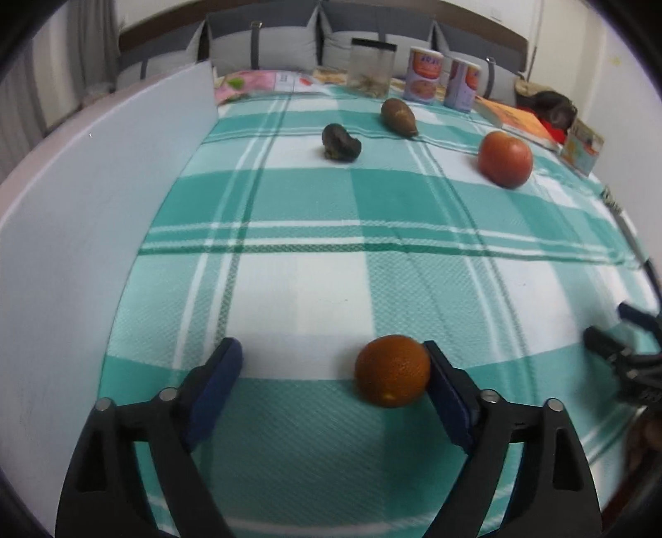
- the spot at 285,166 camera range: 0.214 meters.
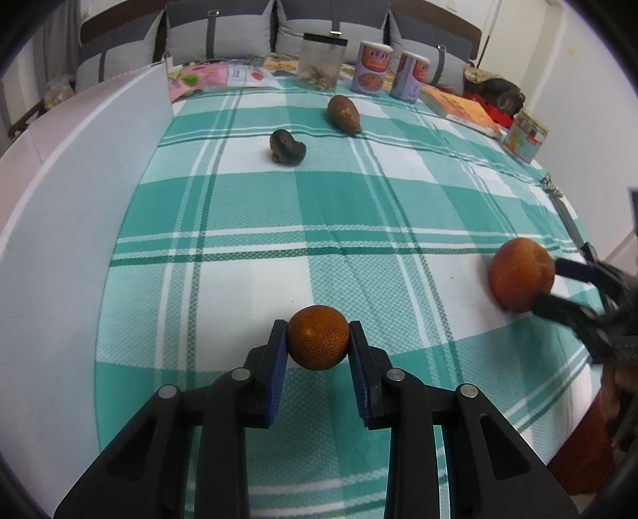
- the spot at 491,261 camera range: 0.189 meters.
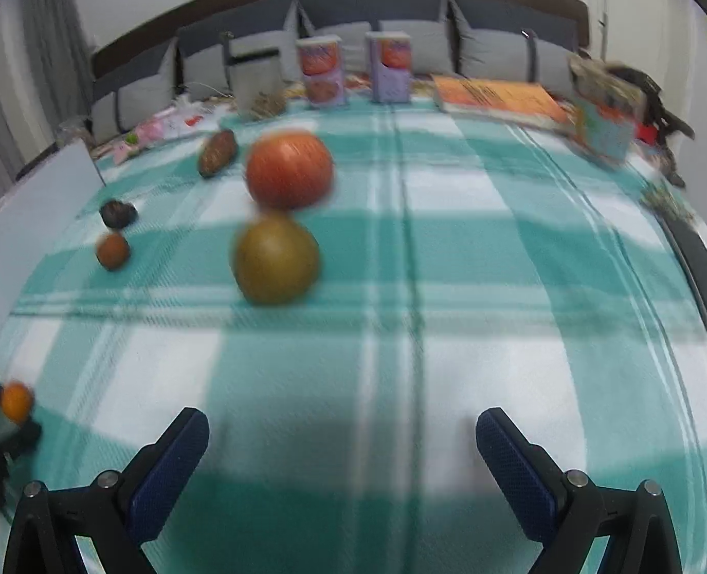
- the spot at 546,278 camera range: 0.167 meters.
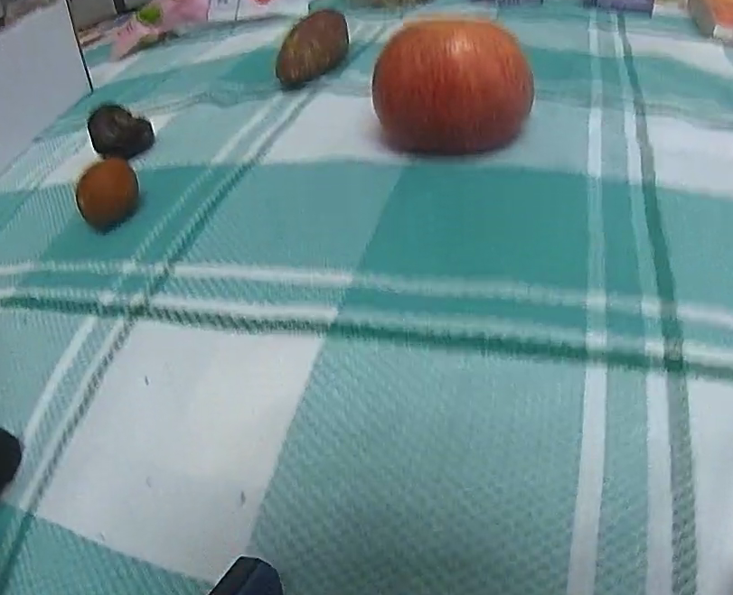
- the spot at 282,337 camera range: 0.169 meters.
